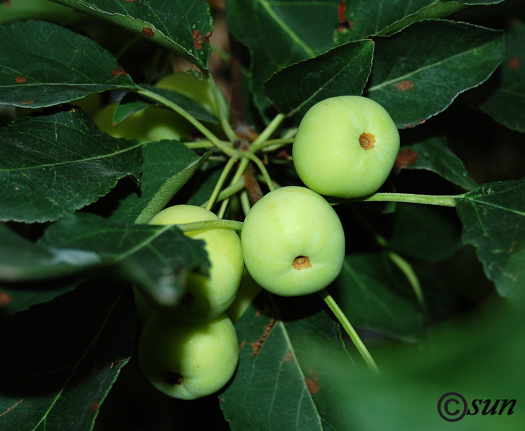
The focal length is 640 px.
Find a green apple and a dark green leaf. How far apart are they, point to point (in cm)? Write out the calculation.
Green apple: at (221, 269), depth ≈ 17.7 cm
Dark green leaf: at (135, 252), depth ≈ 15.8 cm
Gap across the image ≈ 2.1 cm
Depth gap = 17.7 − 15.8 = 1.9 cm
Straight-line distance = √(gap across the image² + depth gap²) = √(2.1² + 1.9²) = 2.8 cm
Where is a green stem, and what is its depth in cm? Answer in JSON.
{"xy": [403, 198], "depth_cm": 18.9}
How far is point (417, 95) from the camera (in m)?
0.218
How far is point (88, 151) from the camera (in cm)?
20.3
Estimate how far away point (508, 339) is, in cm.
12.6
